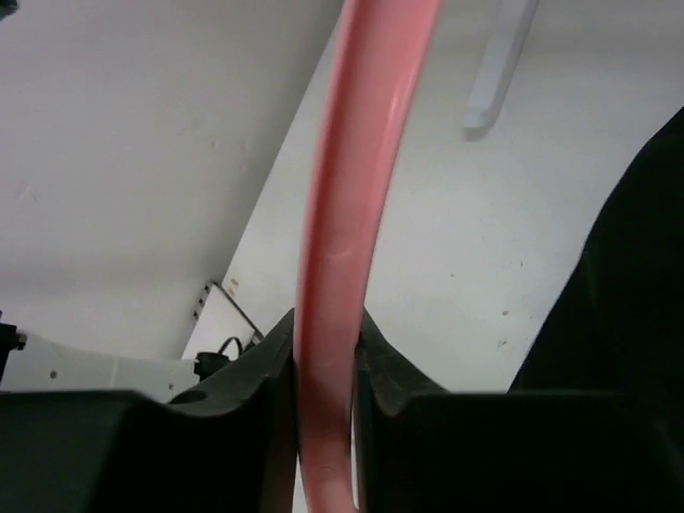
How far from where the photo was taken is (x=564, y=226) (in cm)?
36.3

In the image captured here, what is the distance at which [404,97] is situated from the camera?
82mm

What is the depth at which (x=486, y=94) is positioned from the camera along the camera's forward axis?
0.438 metres

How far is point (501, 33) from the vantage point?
1.456ft

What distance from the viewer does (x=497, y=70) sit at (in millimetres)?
436

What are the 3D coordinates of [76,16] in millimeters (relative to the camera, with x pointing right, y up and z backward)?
(-372, 338, -581)

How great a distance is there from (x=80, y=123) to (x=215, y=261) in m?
0.327

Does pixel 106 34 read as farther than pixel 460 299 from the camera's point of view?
Yes

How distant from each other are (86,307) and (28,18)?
44.8 centimetres

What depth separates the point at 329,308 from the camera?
0.318 feet

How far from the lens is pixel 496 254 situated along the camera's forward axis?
403 millimetres

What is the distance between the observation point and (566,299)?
0.338 meters

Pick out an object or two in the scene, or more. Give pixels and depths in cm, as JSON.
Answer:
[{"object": "trousers", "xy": [631, 310], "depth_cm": 29.3}]

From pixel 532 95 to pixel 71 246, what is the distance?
71.1 centimetres

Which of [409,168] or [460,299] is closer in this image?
[460,299]

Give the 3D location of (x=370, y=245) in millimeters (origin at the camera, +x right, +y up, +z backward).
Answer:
(6, 3, -93)

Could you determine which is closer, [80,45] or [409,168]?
[409,168]

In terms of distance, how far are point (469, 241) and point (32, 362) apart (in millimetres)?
407
